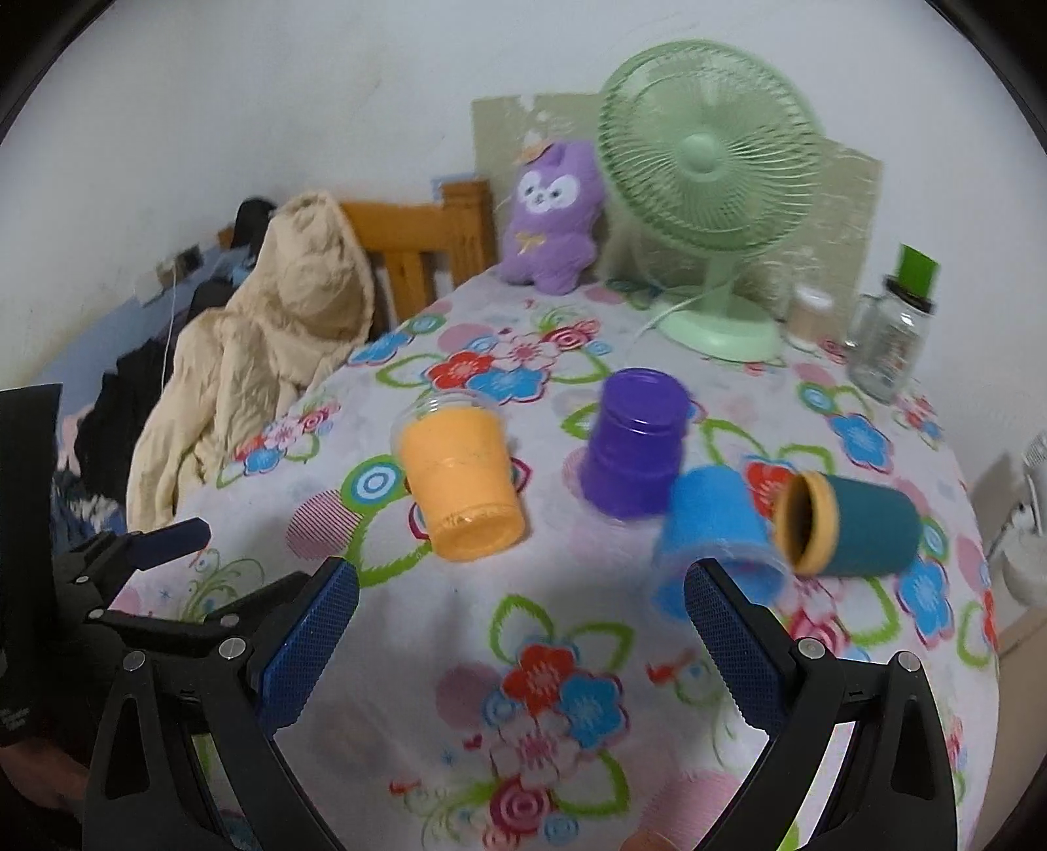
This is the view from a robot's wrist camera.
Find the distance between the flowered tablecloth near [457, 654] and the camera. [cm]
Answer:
19.1 cm
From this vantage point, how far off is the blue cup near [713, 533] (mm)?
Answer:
161 mm
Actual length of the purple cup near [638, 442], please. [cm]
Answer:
9.2 cm
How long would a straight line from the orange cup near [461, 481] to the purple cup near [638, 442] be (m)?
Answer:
0.096 m
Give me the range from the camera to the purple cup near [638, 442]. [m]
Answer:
0.206 m
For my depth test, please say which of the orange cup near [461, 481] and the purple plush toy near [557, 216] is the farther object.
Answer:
The purple plush toy
